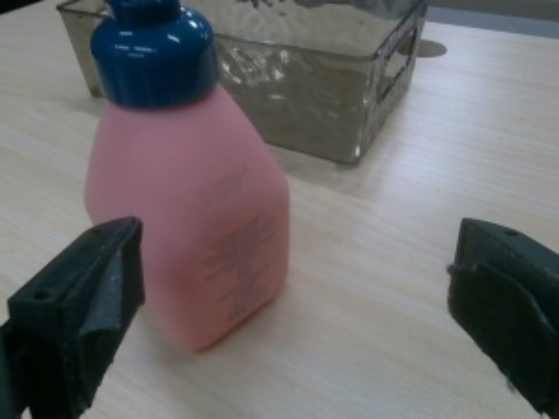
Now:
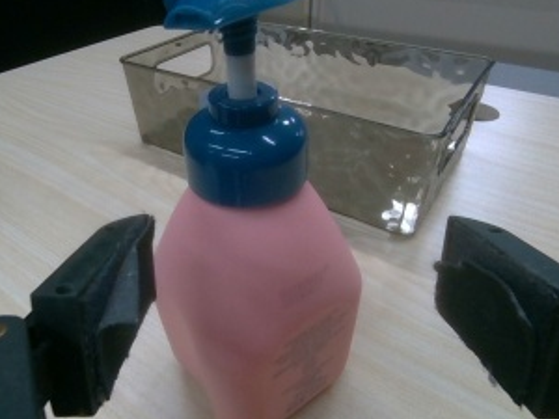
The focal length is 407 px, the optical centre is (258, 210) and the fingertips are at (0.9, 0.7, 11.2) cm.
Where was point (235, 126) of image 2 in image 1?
[138, 25]
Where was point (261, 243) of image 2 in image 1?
[176, 143]
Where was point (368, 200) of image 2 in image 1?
[310, 132]
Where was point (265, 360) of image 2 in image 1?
[192, 260]
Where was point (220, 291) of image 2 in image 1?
[142, 194]
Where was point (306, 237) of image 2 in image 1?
[220, 137]
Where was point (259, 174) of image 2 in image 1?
[167, 72]
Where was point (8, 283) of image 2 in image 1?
out of view
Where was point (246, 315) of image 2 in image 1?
[168, 215]
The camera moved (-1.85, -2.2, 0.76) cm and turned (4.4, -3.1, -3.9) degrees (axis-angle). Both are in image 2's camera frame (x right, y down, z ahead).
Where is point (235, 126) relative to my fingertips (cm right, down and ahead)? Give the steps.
Same point in image 1: (138, 25)
Lens distortion: small
With the camera's turn undone = (138, 25) rotated by (-4.4, 3.1, 3.9) degrees = (176, 57)
Disparity in y = 57 - 126 = -69 px
Pixels from centre = 57 - 210 = -153 px
Depth = (focal length · move down - pixels from centre · move ahead) / disparity = (407 · (-2.2) - (-153) · 0.76) / (-69) = (-895.4 - (-116.28)) / (-69) = -779.12 / (-69) = 11.3 cm
Right of the camera = (x - centre x) · depth / focal length = (235 - 258) · 11.3 / 407 = -0.6 cm
Down from the camera = (y - centre y) · depth / focal length = (126 - 210) · 11.3 / 407 = -2.3 cm
Offset = (right, down, depth) - fingertips = (-0.6, -2.3, 11.3) - (0.9, 0.7, 11.2) = (-1.5, -3.0, 0.1) cm
Between the fingers? no
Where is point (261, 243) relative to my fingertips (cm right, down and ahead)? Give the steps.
Same point in image 1: (176, 143)
Lens distortion: small
With the camera's turn undone = (176, 143) rotated by (-4.4, 3.1, 3.9) degrees = (203, 171)
Disparity in y = 171 - 243 = -72 px
Pixels from centre = 171 - 210 = -39 px
Depth = (focal length · move down - pixels from centre · move ahead) / disparity = (407 · (-2.2) - (-39) · 0.76) / (-72) = (-895.4 - (-29.64)) / (-72) = -865.76 / (-72) = 12.0 cm
Right of the camera = (x - centre x) · depth / focal length = (261 - 258) · 12.0 / 407 = 0.1 cm
Down from the camera = (y - centre y) · depth / focal length = (243 - 210) · 12.0 / 407 = 1.0 cm
Offset = (right, down, depth) - fingertips = (0.1, 1.0, 12.0) - (0.9, 0.7, 11.2) = (-0.8, 0.3, 0.8) cm
Between the fingers? maybe
